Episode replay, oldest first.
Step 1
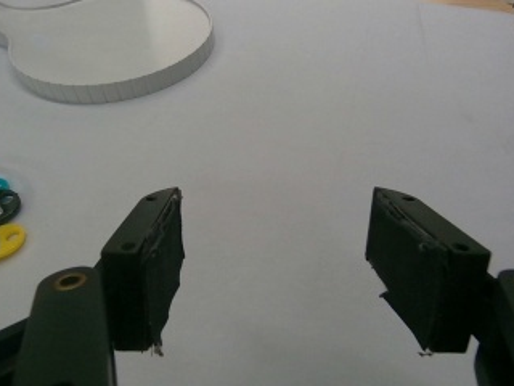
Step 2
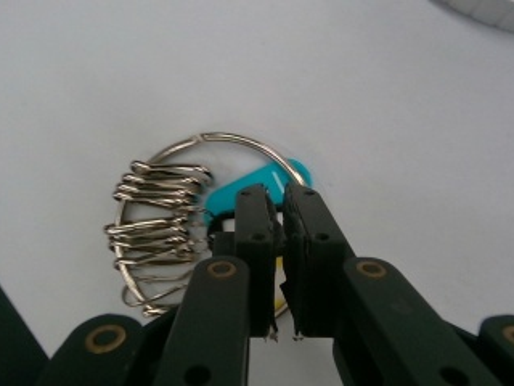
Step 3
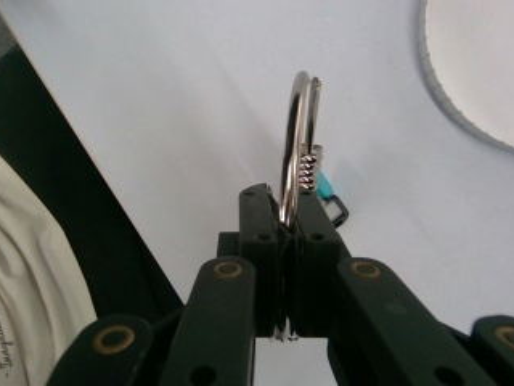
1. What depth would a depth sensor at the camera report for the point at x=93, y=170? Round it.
35 cm
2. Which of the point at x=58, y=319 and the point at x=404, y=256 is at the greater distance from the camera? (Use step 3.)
the point at x=58, y=319
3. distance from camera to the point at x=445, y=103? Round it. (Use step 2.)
14 cm
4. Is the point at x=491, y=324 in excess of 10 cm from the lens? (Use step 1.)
nope
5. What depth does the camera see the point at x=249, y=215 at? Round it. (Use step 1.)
19 cm
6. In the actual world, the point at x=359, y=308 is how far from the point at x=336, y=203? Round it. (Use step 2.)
8 cm
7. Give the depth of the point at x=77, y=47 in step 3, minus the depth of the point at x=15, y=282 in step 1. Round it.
11 cm
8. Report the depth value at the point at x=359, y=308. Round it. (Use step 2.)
6 cm
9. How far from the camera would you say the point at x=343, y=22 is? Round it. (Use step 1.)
33 cm
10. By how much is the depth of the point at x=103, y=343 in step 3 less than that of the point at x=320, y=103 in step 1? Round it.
20 cm
